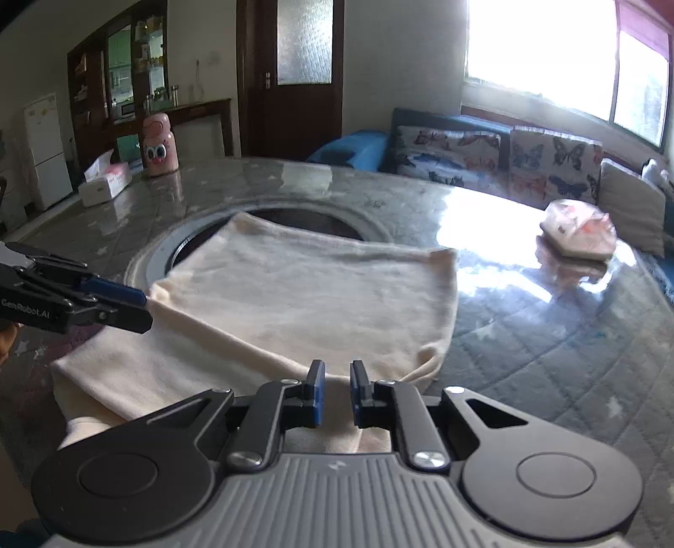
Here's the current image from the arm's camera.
What's the as-the-crow-flies distance from the pink pack near (577, 229) to pixel (514, 315)?
214 mm
Distance of the pink pack near (577, 229) from the lens?
337 mm
What's the depth of pixel (376, 34) in this frame?
1467 mm
Pixel (458, 193) or pixel (290, 296), which one's closer?
Pixel (290, 296)
